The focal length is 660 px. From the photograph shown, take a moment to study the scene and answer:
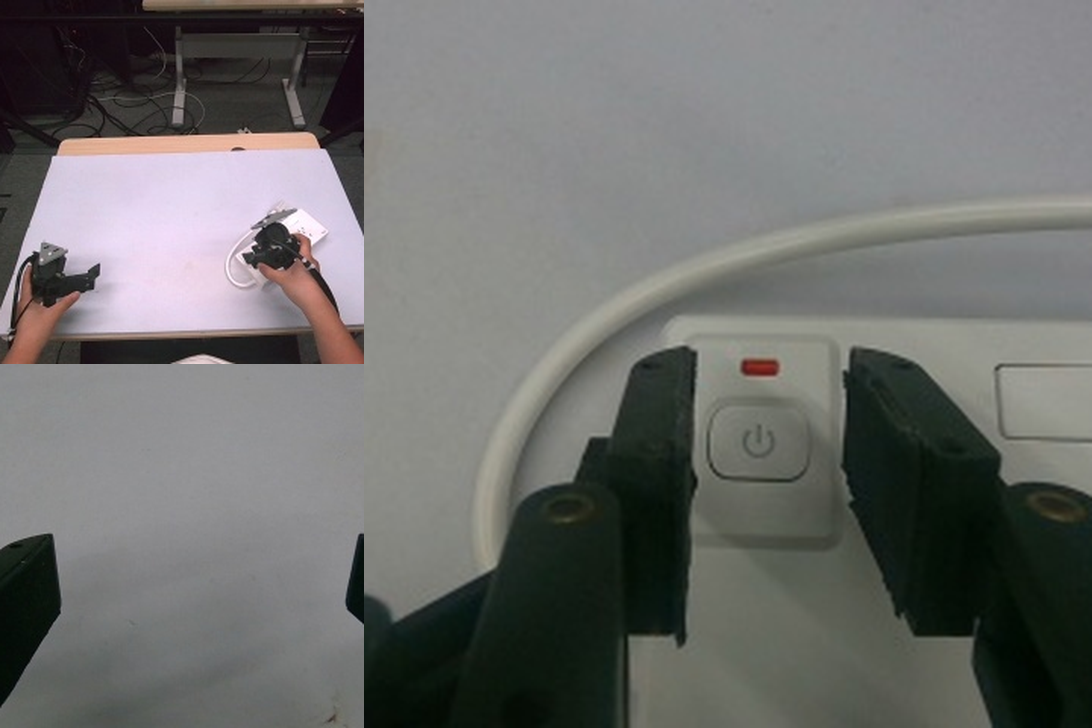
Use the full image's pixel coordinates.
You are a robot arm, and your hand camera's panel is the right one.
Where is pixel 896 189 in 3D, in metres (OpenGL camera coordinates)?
(0.041, 0.042, -0.161)

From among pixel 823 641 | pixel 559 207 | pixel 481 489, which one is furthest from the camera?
pixel 559 207

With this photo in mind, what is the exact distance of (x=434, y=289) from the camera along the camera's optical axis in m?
0.158

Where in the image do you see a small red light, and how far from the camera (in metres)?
[759, 365], 0.122 metres

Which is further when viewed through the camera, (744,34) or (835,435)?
(744,34)

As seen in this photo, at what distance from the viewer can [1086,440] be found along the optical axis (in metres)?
0.118

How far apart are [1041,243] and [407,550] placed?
0.524 feet

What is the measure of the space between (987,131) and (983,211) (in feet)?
0.150

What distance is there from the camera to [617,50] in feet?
0.575

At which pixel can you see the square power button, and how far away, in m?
[759,447], 0.118 m

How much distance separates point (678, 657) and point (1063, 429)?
3.09 inches

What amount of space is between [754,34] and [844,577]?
13.9 cm

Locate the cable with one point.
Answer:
(571, 341)

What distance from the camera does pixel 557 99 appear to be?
0.563 feet

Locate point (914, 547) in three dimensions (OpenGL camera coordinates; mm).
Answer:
(21, -21, -74)

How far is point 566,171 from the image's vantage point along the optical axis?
166mm

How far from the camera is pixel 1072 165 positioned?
0.529 ft

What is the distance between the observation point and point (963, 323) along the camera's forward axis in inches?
4.94

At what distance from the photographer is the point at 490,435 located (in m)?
0.148

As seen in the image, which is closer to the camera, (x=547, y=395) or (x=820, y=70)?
(x=547, y=395)
